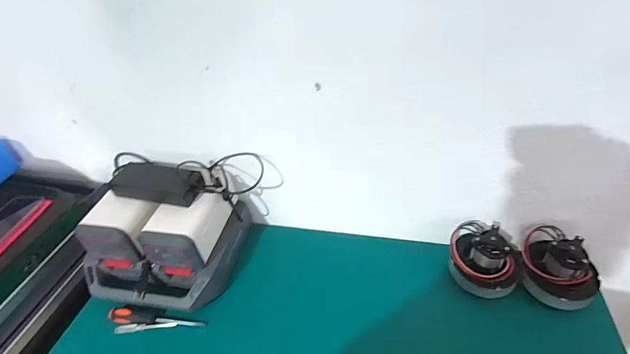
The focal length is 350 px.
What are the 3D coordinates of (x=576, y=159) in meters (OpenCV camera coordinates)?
(0.449, -0.030, 0.581)

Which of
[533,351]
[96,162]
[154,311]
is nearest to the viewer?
[533,351]

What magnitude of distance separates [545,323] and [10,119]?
1182 mm

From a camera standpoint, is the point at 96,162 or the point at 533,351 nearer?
the point at 533,351

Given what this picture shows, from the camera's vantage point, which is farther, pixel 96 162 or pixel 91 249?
pixel 96 162

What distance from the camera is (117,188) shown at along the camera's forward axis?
0.727 m

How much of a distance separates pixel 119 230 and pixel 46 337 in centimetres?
31.6

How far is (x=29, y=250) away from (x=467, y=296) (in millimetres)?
866

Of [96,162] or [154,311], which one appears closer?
[154,311]

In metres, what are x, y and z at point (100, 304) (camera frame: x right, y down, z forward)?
(-0.432, 0.258, 0.735)

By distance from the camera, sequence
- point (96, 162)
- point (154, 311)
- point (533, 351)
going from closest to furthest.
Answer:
point (533, 351)
point (154, 311)
point (96, 162)

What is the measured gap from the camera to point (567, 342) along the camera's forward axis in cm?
59.0

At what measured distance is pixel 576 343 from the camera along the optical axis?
58.2 centimetres

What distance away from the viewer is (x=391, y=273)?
0.726 metres

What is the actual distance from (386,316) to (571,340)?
0.316 m

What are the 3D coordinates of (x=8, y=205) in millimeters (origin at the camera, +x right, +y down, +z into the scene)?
(-689, 64, 824)

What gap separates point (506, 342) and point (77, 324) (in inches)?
32.07

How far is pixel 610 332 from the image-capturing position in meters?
0.583

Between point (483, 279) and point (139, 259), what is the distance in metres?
0.659

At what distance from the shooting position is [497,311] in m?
0.662

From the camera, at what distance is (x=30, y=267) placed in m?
0.702

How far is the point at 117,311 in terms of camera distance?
2.238 ft

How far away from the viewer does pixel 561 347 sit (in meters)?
0.593
